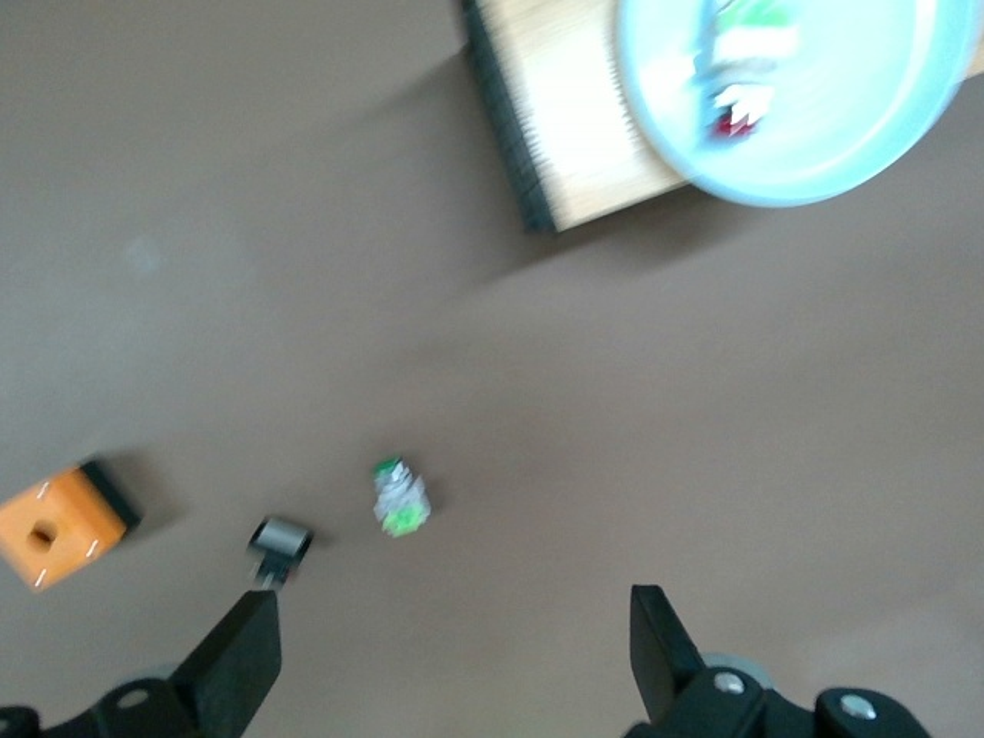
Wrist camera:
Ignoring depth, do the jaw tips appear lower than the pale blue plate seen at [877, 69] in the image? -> Yes.
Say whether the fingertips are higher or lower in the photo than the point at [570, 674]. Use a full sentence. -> The fingertips are higher in the photo.
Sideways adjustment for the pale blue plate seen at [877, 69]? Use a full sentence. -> Laterally, the pale blue plate lies away from the gripper tips by 222 millimetres right.
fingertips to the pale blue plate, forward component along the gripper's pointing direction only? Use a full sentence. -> The approach-axis offset between the TCP and the pale blue plate is 186 millimetres.
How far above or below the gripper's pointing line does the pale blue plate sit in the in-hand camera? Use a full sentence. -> In the eye-in-hand camera, the up/down gap between the gripper's aim and the pale blue plate is 218 millimetres up.
